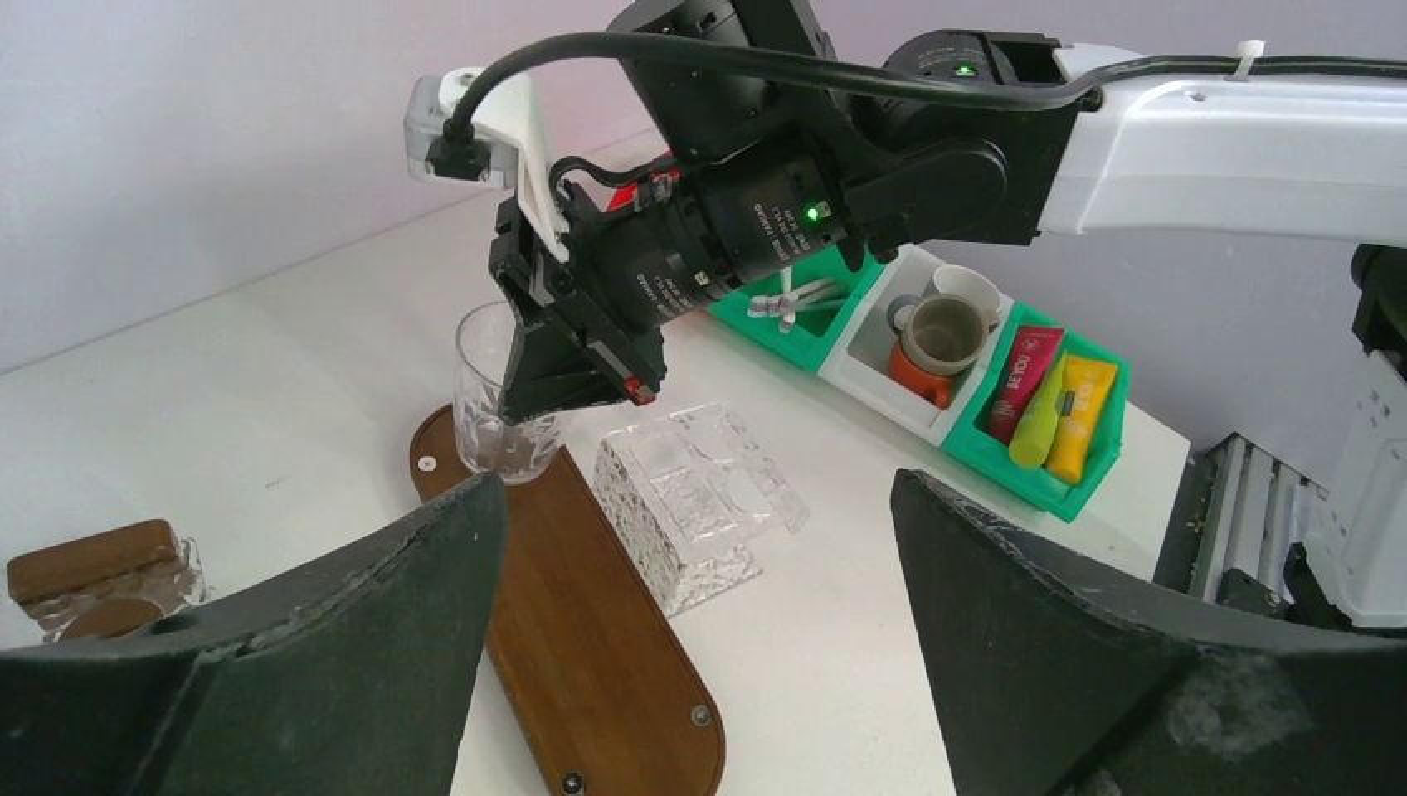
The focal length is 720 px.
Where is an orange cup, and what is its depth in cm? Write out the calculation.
Location: (929, 385)
Edge pixels: (890, 355), (951, 398)
Size in the image = sqrt((951 - 890)^2 + (398 - 355)^2) = 75 px
Actual size ≈ 6.3 cm
Distance from the camera = focal length * actual size / size in the image = 720 * 6.3 / 75 = 60.5 cm
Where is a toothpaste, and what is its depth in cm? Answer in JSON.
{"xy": [1037, 339], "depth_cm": 66.0}
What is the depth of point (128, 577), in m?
0.334
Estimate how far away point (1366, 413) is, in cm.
35.8
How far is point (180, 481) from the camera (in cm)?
44.5
